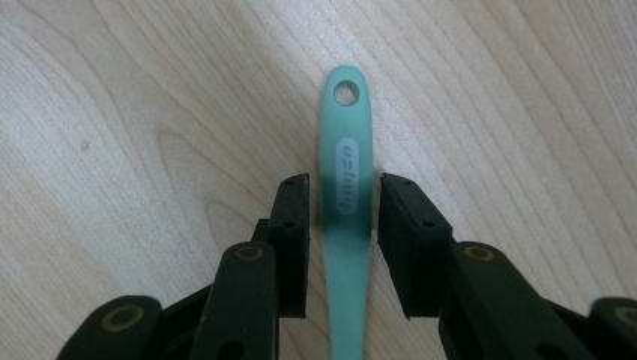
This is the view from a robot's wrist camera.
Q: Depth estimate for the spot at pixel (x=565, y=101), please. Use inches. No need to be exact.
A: It's 4 inches away.
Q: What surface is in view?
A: Light wood-grain surface
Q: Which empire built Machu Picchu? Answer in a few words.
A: The Inca Empire
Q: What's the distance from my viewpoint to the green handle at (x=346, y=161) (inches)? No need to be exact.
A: About 4 inches from the camera.
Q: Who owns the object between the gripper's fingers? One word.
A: Unknown
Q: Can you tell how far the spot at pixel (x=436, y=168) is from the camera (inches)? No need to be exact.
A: Somewhere near 4 inches.
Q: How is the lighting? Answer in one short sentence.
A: The lighting is soft and rather dim, with a slight sheen on the surface.
